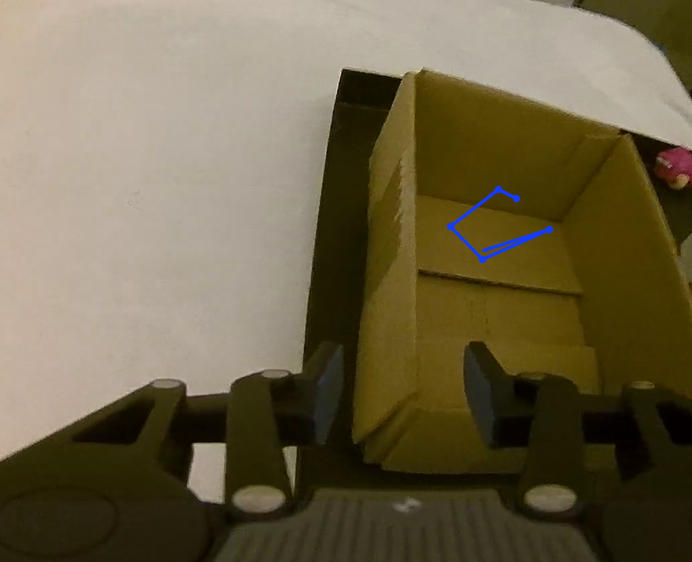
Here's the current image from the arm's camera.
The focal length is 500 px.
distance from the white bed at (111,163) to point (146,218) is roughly 6 cm
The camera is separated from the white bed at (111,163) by 32 cm.
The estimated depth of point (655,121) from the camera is 44 cm.
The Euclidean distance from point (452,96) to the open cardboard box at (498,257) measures 10 cm.
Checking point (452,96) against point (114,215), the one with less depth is point (452,96).
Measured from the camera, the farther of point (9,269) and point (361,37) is point (361,37).
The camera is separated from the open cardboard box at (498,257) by 30 cm.
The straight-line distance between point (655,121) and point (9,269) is 60 cm.
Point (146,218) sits 31 cm from the camera.
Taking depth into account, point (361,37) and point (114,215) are 29 cm apart.
